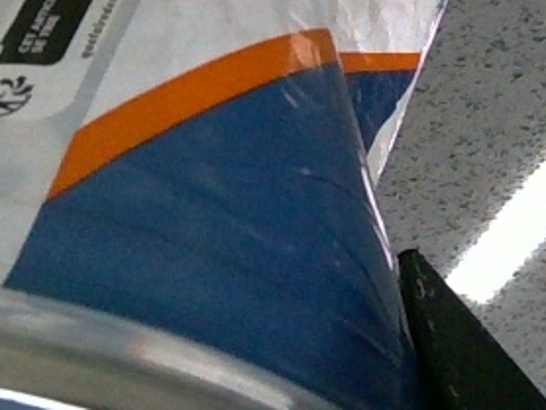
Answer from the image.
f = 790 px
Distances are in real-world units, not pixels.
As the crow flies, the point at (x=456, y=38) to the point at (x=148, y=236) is 21.6cm.
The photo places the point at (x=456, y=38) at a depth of 26.0cm.
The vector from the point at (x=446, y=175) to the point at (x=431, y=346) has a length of 22.6cm.
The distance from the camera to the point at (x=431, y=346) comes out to 7.8cm.
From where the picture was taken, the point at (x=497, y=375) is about 7.5cm away.
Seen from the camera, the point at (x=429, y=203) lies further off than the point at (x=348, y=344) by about 23.5cm.
